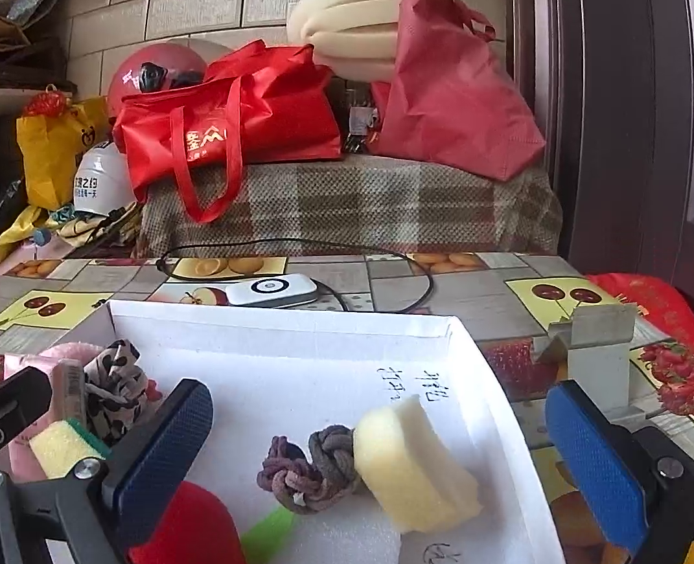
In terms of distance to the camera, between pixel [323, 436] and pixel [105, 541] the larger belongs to pixel [323, 436].
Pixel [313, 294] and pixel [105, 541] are 37.6cm apart.
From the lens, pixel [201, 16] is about 79.9cm away.
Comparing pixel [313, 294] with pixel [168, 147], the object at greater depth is pixel [168, 147].
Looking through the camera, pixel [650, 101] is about 52.8cm away.
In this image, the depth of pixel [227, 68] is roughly 60.2cm.
